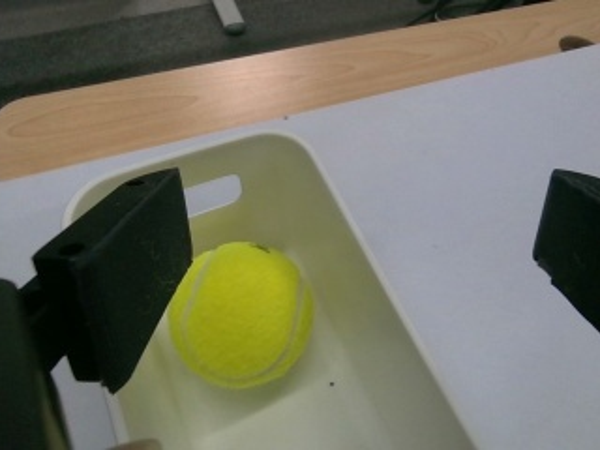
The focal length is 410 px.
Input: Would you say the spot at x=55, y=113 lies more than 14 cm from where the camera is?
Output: yes
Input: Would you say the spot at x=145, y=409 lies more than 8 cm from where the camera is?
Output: yes
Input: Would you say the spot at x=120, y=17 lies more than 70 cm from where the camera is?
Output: yes
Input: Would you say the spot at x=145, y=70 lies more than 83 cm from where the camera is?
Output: yes
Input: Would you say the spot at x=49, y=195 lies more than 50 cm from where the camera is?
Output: no
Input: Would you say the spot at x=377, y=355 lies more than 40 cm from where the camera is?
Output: no
